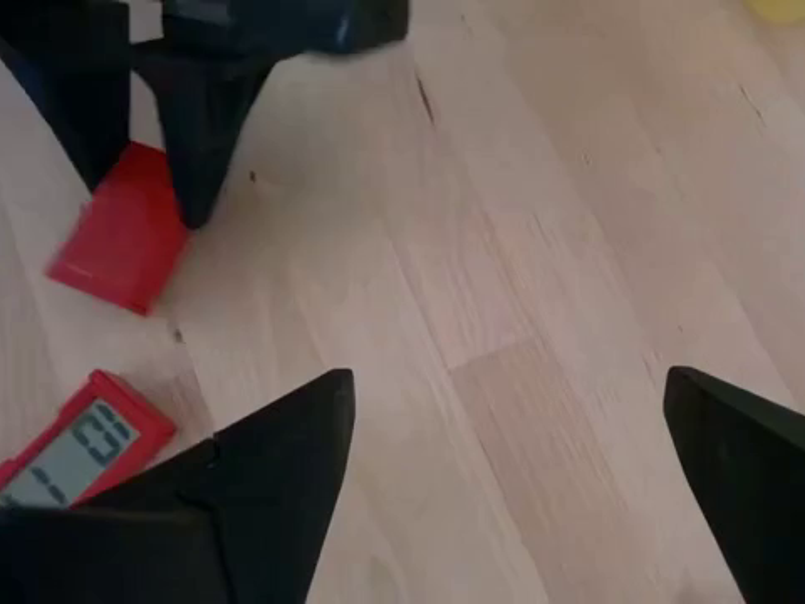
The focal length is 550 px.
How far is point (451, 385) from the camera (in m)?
0.23
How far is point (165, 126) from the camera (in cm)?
17.8
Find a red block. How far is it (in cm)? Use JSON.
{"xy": [116, 260], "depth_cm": 19.7}
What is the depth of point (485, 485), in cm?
22.2
